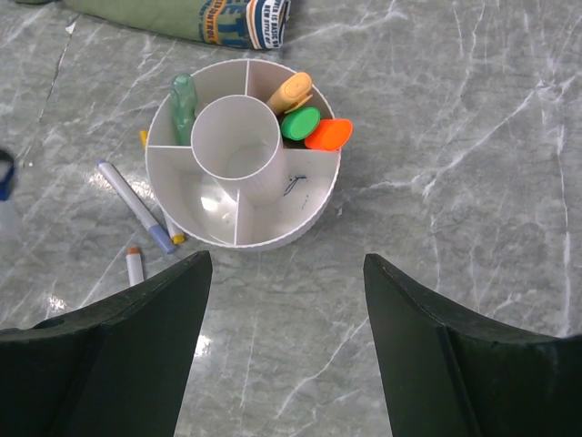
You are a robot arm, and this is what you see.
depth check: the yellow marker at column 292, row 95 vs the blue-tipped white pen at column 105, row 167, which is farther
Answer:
The blue-tipped white pen
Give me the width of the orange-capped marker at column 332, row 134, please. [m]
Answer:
0.028 metres
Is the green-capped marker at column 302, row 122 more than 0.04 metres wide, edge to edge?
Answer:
Nope
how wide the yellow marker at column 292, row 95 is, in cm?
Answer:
1.9 centimetres
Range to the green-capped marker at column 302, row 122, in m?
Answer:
0.241 metres
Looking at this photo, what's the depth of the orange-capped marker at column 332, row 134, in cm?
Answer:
24.2 centimetres
